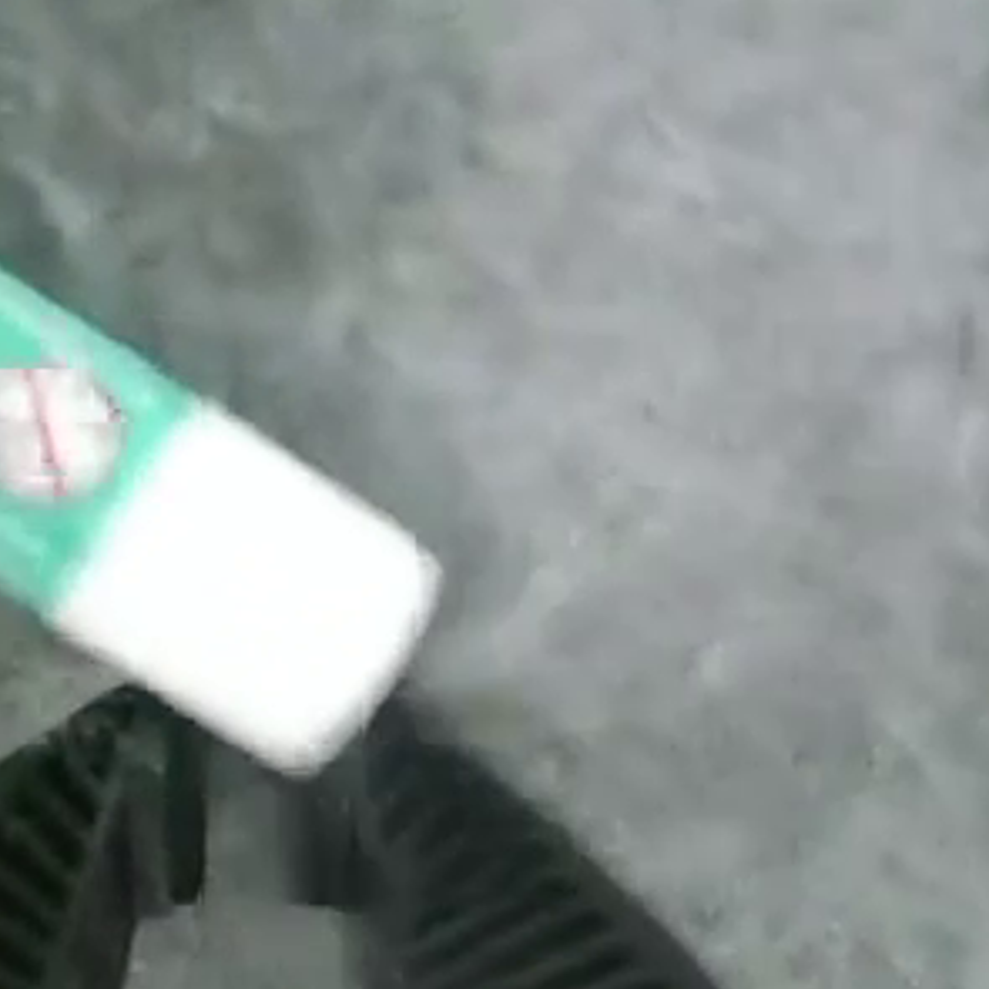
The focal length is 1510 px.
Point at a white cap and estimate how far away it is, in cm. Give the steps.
Location: (256, 591)
Opposite edges: (123, 509), (390, 683)
Size in the image = √((390 - 123)² + (683 - 509)²) = 319 px
Actual size ≈ 2.3 cm
Distance from the camera = focal length × actual size / size in the image = 1510 × 2.3 / 319 = 10.9 cm
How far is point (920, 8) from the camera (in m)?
0.123
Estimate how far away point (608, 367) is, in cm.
12.3
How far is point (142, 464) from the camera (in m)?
0.107
